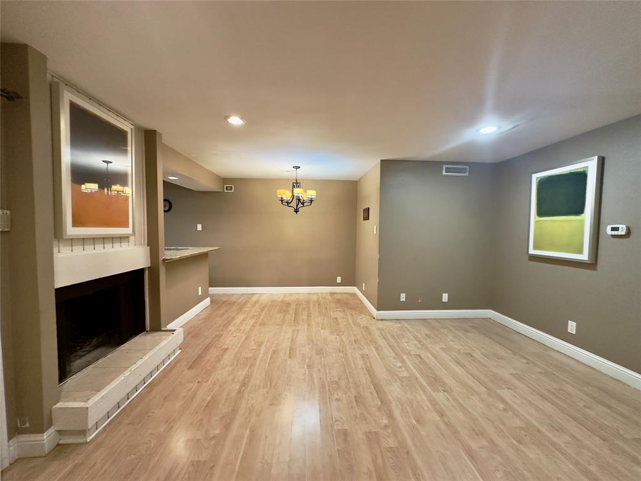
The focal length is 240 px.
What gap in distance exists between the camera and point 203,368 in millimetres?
2506

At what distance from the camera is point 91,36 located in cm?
136

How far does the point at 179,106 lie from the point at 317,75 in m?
1.34

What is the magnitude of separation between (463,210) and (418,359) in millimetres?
2552

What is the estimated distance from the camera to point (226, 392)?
2.13 m

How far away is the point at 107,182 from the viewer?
221 cm

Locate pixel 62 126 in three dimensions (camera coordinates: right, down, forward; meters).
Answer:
(-1.88, -0.83, 1.74)

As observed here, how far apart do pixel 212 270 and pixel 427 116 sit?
499cm

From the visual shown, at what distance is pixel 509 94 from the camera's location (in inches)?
74.2

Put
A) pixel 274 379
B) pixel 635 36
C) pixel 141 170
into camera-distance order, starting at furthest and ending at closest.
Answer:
pixel 141 170 > pixel 274 379 > pixel 635 36

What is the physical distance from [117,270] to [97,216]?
0.55 metres

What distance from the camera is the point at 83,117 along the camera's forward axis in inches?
76.5

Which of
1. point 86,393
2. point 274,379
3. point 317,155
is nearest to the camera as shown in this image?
point 86,393

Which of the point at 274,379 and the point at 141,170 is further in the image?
the point at 141,170

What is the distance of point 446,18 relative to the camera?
1217 mm

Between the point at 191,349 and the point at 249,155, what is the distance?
2.74 metres

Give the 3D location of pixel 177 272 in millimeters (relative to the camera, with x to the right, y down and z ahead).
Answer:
(-2070, 458, 3471)

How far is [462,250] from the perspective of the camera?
399cm

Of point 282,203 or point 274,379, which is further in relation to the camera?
point 282,203

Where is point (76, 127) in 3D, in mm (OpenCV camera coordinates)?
(-1918, -889, 1887)

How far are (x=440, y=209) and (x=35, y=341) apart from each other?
4.64 metres

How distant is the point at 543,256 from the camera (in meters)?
3.15
